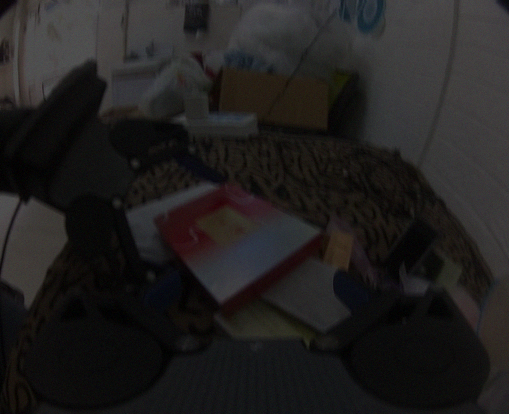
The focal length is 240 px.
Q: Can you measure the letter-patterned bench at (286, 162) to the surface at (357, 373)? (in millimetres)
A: 366
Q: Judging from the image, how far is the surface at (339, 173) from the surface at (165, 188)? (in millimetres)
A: 267
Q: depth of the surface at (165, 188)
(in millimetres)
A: 277
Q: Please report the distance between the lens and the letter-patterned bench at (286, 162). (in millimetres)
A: 383
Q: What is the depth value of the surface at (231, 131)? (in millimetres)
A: 413
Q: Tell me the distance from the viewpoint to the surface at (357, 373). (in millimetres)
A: 41
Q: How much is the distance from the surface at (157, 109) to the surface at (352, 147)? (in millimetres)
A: 594
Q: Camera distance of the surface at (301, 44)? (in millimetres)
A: 538
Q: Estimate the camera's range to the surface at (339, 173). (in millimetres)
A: 366
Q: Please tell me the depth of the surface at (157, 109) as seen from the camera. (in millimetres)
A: 645
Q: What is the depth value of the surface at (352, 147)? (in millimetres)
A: 465
